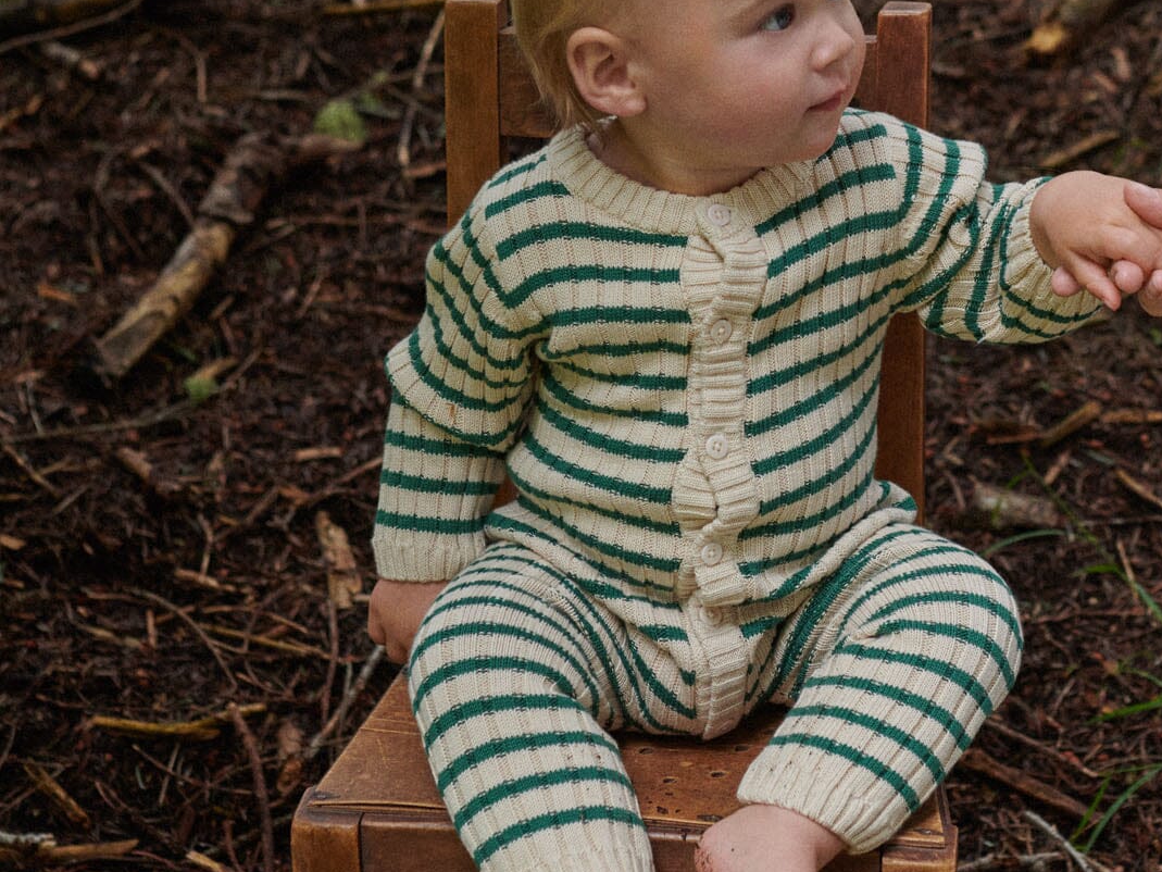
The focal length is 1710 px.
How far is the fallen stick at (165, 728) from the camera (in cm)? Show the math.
Edge pixels: (86, 723), (266, 709)
Real size ≈ 27.6 cm
Size in pixels = √((266 − 86)² + (723 − 709)²) = 181 px
Distance = focal length × real size ÷ size in pixels = 1710 × 27.6 ÷ 181 = 260.8 cm
